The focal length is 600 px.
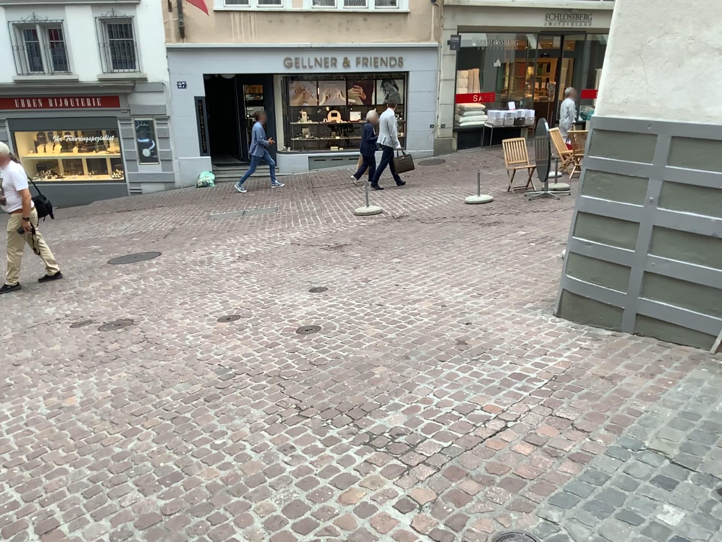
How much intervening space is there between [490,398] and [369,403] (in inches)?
25.3

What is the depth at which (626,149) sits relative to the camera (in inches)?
147

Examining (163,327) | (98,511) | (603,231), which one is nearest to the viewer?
(98,511)

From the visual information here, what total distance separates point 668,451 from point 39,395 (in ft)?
12.0

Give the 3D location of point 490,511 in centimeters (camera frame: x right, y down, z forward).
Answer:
(51, 90, 226)

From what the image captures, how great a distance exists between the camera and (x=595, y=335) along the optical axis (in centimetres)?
376

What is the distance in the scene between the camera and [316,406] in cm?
328

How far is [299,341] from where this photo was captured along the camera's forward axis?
14.1ft

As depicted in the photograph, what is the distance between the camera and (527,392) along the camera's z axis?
3.12m

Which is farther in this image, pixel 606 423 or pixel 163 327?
pixel 163 327

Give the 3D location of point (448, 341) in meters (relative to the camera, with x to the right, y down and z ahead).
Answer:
(0.62, 0.47, 3.97)

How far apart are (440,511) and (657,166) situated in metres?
2.48

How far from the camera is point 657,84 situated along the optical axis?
353cm

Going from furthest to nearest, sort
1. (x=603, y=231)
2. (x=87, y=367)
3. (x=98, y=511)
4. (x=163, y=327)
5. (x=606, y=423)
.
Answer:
1. (x=163, y=327)
2. (x=87, y=367)
3. (x=603, y=231)
4. (x=606, y=423)
5. (x=98, y=511)

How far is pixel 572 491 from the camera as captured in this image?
2.30 metres

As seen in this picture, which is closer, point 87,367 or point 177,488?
point 177,488

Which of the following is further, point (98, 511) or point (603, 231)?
point (603, 231)

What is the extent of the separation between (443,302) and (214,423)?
7.32ft

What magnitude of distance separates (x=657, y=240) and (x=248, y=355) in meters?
2.73

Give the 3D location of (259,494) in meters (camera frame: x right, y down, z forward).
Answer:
(-0.41, 0.95, 2.55)

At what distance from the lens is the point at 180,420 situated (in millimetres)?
3311

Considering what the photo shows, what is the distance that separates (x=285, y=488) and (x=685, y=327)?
253 centimetres

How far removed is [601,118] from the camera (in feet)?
12.6
